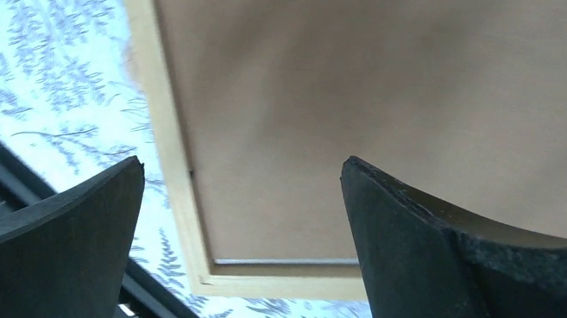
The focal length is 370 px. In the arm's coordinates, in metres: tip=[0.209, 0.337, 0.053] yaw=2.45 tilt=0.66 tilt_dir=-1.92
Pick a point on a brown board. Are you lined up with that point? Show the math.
Brown board: pixel (383, 33)
Spot straight below the gripper: (263, 134)
Gap right in the picture ≈ 0.053 m
Gap up in the picture ≈ 0.050 m
Picture right, in the arm's axes = (cos(yaw), sin(yaw)) = (cos(2.45), sin(2.45)) = (-0.770, 0.638)
Picture up, in the arm's axes = (-sin(yaw), cos(yaw)) = (-0.638, -0.770)
Move = gap right × picture right + gap up × picture up = 0.053 × (-0.770, 0.638) + 0.050 × (-0.638, -0.770) = (-0.073, -0.005) m
New position = tip + move = (0.209, 0.337) + (-0.073, -0.005) = (0.136, 0.332) m
Length of the move = √((-0.073)² + (-0.005)²) = 0.073 m
Lined up (within 0.02 m)? 0.073 ≥ 0.02, so no
